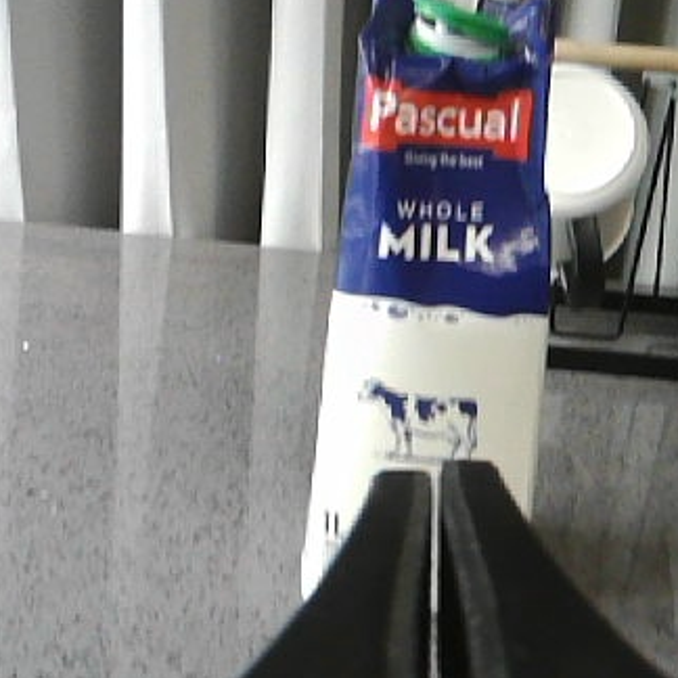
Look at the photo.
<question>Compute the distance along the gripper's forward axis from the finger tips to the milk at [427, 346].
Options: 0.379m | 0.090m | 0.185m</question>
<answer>0.185m</answer>
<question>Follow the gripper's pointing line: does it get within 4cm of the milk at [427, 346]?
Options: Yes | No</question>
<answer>No</answer>
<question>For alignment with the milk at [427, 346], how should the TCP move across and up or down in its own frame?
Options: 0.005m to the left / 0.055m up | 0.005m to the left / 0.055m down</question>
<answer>0.005m to the left / 0.055m down</answer>
